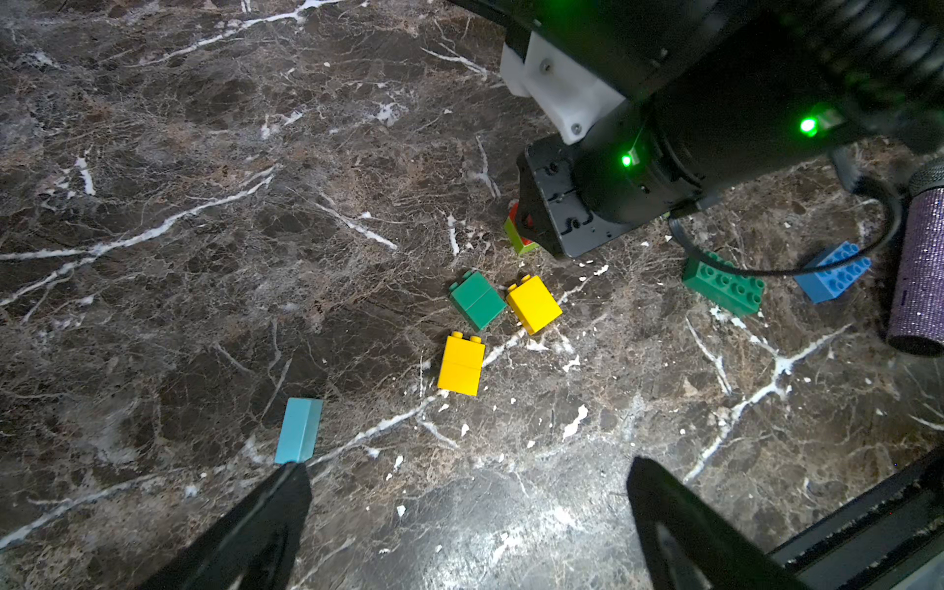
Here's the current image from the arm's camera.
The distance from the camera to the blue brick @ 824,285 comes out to 0.325 m.
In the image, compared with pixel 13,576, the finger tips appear higher.
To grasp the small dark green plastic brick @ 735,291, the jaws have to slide right.
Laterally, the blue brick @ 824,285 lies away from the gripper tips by 0.356 m to the right.
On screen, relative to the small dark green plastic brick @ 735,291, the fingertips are lower.
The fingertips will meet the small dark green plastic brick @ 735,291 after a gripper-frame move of 0.254 m to the right, 0.055 m down and 0.209 m forward.
